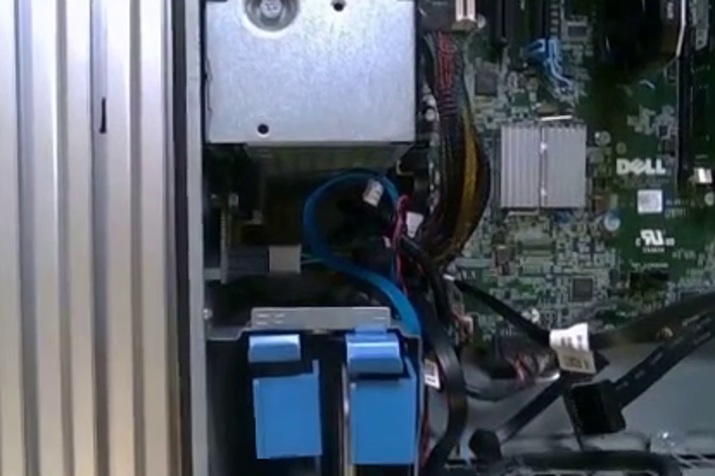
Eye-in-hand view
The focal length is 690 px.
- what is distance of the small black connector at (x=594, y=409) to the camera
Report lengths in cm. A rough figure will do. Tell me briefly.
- From the viewpoint of this photo, the small black connector at (x=594, y=409) is 18 centimetres away.
